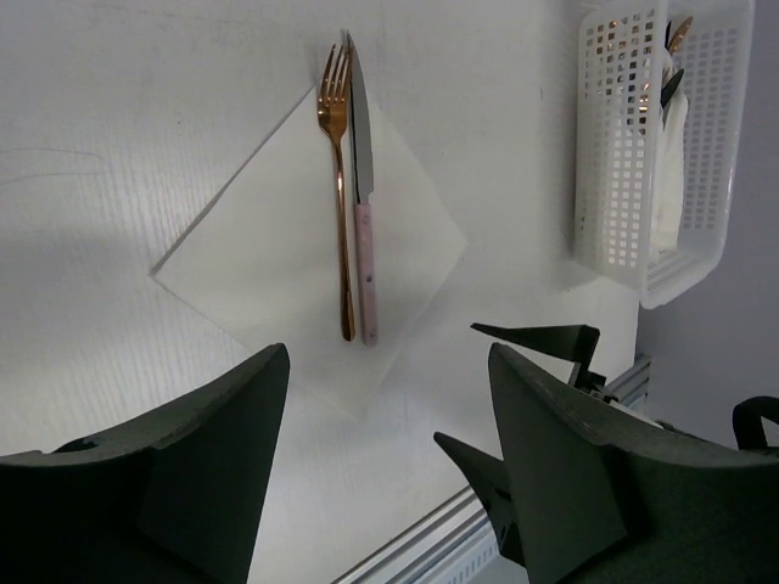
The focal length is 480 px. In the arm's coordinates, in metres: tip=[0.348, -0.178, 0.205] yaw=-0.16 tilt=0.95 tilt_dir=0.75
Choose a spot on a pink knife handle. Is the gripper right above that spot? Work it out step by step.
Pink knife handle: pixel (369, 310)
Going straight down, the gripper lands at: (185, 282)
Offset right in the picture ~ 0.141 m
Offset up in the picture ~ -0.037 m
Picture right, in the arm's axes = (cos(yaw), sin(yaw)) = (cos(-0.16), sin(-0.16)) = (0.987, -0.159)
Picture up, in the arm's axes = (-sin(yaw), cos(yaw)) = (0.159, 0.987)
Move = offset right * picture right + offset up * picture up = 0.141 * (0.987, -0.159) + (-0.037) * (0.159, 0.987) = (0.133, -0.059) m
New position = tip + move = (0.348, -0.178) + (0.133, -0.059) = (0.481, -0.237) m
Distance to move = sqrt(0.133**2 + (-0.059)**2) = 0.145 m
Lined up (within 0.02 m)? 0.145 >= 0.02, so no
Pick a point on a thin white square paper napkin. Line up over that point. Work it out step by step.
Thin white square paper napkin: pixel (256, 267)
Going straight down, the gripper lands at: (185, 282)
Offset right in the picture ~ 0.047 m
Offset up in the picture ~ 0.006 m
Picture right, in the arm's axes = (cos(yaw), sin(yaw)) = (cos(-0.16), sin(-0.16)) = (0.987, -0.159)
Picture up, in the arm's axes = (-sin(yaw), cos(yaw)) = (0.159, 0.987)
Move = offset right * picture right + offset up * picture up = 0.047 * (0.987, -0.159) + 0.006 * (0.159, 0.987) = (0.047, -0.002) m
New position = tip + move = (0.348, -0.178) + (0.047, -0.002) = (0.395, -0.180) m
Distance to move = sqrt(0.047**2 + (-0.002)**2) = 0.047 m
Lined up before the move (within 0.02 m)? 0.047 >= 0.02, so no
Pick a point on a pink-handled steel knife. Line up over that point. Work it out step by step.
Pink-handled steel knife: pixel (358, 104)
Going straight down, the gripper lands at: (185, 282)
Offset right in the picture ~ 0.129 m
Offset up in the picture ~ 0.119 m
Picture right, in the arm's axes = (cos(yaw), sin(yaw)) = (cos(-0.16), sin(-0.16)) = (0.987, -0.159)
Picture up, in the arm's axes = (-sin(yaw), cos(yaw)) = (0.159, 0.987)
Move = offset right * picture right + offset up * picture up = 0.129 * (0.987, -0.159) + 0.119 * (0.159, 0.987) = (0.146, 0.097) m
New position = tip + move = (0.348, -0.178) + (0.146, 0.097) = (0.494, -0.081) m
Distance to move = sqrt(0.146**2 + 0.097**2) = 0.175 m
Lined up before the move (within 0.02 m)? 0.175 >= 0.02, so no
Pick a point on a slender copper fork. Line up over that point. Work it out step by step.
Slender copper fork: pixel (336, 79)
Going straight down, the gripper lands at: (185, 282)
Offset right in the picture ~ 0.108 m
Offset up in the picture ~ 0.132 m
Picture right, in the arm's axes = (cos(yaw), sin(yaw)) = (cos(-0.16), sin(-0.16)) = (0.987, -0.159)
Picture up, in the arm's axes = (-sin(yaw), cos(yaw)) = (0.159, 0.987)
Move = offset right * picture right + offset up * picture up = 0.108 * (0.987, -0.159) + 0.132 * (0.159, 0.987) = (0.128, 0.113) m
New position = tip + move = (0.348, -0.178) + (0.128, 0.113) = (0.476, -0.065) m
Distance to move = sqrt(0.128**2 + 0.113**2) = 0.171 m
Lined up before the move (within 0.02 m)? 0.171 >= 0.02, so no
